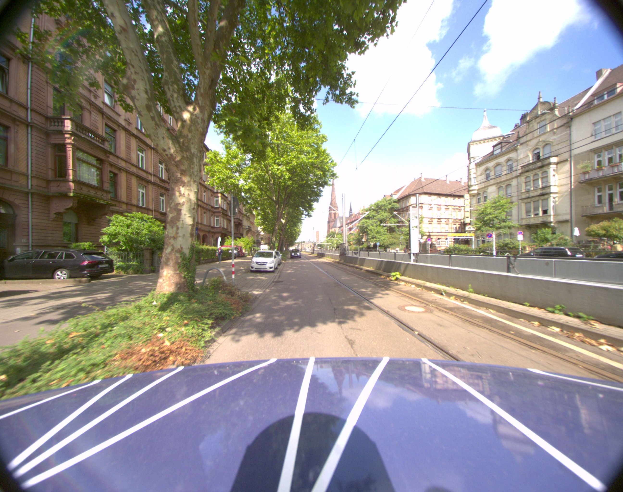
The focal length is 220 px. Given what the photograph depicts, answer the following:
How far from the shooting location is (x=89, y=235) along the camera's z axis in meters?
15.5

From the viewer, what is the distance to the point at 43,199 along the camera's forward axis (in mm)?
12635

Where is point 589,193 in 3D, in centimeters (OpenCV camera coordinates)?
(2990, -587, 2363)

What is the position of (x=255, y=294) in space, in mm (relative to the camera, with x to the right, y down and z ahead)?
(-2150, 1736, 8183)

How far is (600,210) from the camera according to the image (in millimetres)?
22833

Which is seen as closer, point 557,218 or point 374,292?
point 374,292

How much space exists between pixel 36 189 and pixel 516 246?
41.9m

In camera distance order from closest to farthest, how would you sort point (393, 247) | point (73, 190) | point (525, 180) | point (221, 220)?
point (73, 190), point (525, 180), point (221, 220), point (393, 247)

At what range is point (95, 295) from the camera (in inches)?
299

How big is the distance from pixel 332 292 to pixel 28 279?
1296 centimetres

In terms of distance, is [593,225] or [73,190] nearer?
[73,190]

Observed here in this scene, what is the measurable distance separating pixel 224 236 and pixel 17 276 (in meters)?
36.0

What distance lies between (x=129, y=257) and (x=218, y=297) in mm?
14982

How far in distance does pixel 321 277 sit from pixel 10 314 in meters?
11.2

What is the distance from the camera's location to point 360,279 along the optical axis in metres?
12.0

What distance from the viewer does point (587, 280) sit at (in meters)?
9.75

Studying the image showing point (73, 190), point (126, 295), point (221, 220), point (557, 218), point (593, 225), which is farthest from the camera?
point (221, 220)

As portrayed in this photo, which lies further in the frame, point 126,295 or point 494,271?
point 494,271

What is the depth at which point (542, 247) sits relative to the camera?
85.1 ft

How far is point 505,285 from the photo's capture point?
208 inches

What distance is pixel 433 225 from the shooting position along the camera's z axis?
189ft

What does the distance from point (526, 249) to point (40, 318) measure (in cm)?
3599

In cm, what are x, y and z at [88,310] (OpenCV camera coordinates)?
(-592, 163, 577)
